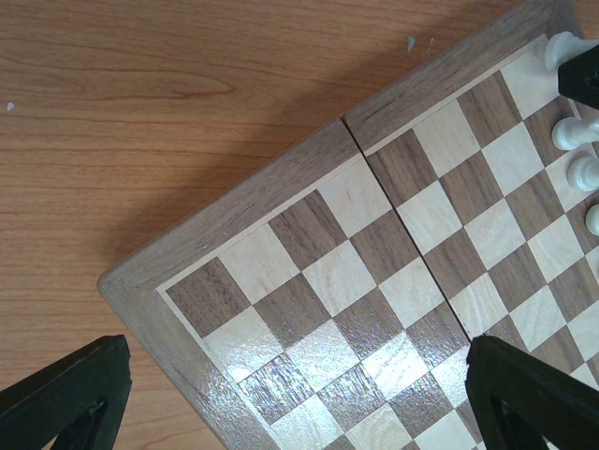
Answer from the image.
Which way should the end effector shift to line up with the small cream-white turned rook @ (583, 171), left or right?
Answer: right
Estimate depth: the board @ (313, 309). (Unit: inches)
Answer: around 7.5 inches
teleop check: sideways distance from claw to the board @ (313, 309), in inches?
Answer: 0.3 inches to the right
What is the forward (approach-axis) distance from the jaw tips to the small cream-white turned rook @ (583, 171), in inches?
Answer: around 5.0 inches
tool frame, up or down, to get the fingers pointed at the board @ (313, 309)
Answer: down
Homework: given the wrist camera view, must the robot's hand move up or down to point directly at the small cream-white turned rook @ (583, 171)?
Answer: up
